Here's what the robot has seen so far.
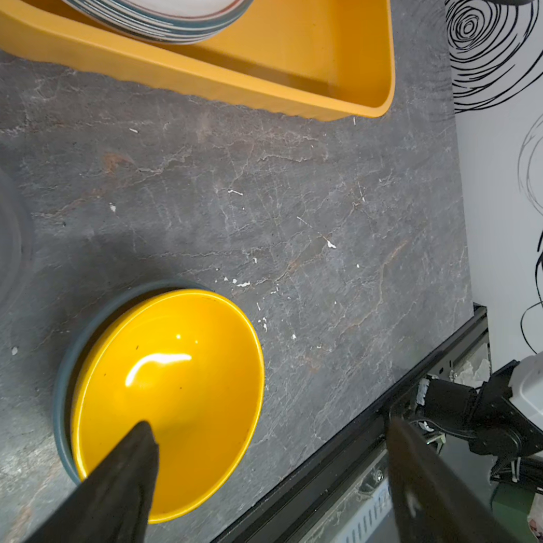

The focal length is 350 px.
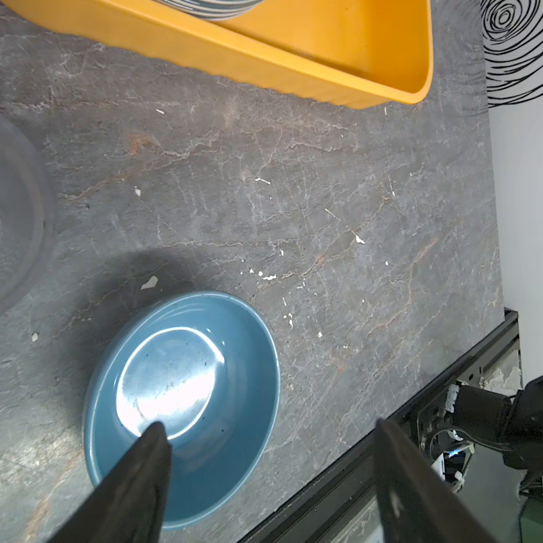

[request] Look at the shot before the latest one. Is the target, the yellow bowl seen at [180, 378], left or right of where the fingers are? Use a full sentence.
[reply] Relative to my fingers, the yellow bowl seen at [180, 378] is on my left.
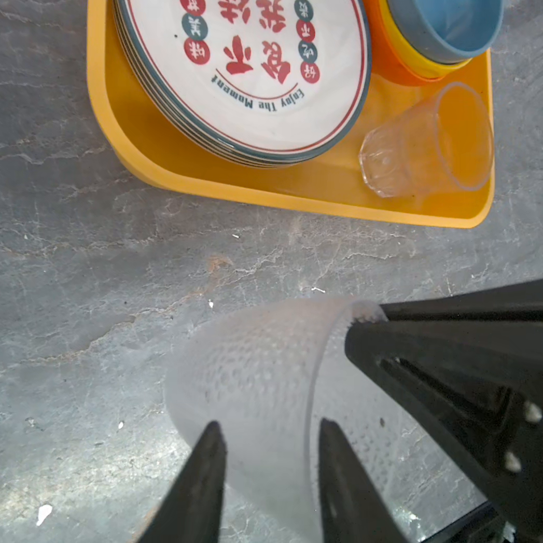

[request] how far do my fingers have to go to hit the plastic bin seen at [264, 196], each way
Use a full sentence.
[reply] In the end effector's own frame, reaching the plastic bin seen at [264, 196] takes a move of 0.2 centimeters left, 1.5 centimeters up and 13.5 centimeters forward.
